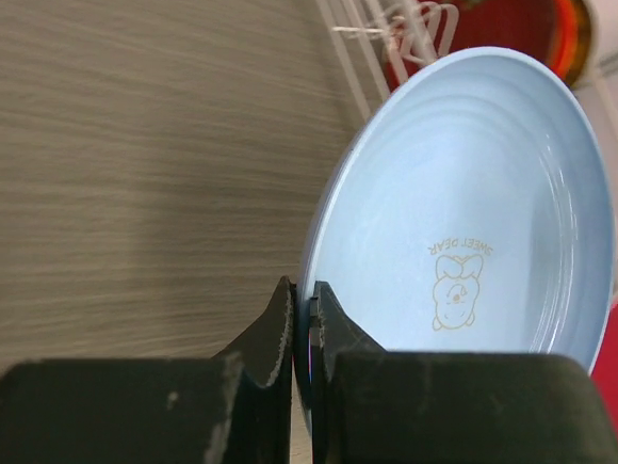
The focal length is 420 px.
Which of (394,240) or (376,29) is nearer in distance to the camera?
(394,240)

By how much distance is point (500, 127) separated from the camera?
0.19 metres

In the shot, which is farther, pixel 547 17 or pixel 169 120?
pixel 547 17

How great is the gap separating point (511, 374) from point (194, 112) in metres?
0.32

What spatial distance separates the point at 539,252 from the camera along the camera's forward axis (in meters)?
0.22

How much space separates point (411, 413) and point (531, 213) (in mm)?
212

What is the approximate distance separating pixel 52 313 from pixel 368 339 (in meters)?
0.22

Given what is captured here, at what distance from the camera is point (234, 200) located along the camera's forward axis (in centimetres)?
31.7

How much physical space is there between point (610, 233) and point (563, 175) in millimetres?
42

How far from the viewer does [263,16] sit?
37.6cm

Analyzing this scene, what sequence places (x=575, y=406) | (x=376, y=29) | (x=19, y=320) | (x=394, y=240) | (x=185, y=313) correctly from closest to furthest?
(x=575, y=406) < (x=394, y=240) < (x=19, y=320) < (x=185, y=313) < (x=376, y=29)

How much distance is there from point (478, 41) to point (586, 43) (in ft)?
0.42

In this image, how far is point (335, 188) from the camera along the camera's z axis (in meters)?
0.13

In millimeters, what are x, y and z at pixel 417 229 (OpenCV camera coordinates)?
(47, -1, 181)

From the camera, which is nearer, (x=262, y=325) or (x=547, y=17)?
(x=262, y=325)

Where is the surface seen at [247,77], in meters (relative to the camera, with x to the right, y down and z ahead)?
(-0.051, -0.129, 0.350)

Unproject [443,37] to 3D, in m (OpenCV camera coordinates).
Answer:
(0.128, -0.183, 0.393)

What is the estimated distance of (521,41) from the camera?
35.8cm

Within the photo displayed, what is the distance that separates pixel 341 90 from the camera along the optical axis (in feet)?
1.34

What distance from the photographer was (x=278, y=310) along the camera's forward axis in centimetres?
11.2

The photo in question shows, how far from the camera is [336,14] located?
1.410 ft

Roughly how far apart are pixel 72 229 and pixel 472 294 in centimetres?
23.0

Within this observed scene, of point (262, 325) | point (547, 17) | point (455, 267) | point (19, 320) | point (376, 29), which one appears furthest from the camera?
point (376, 29)
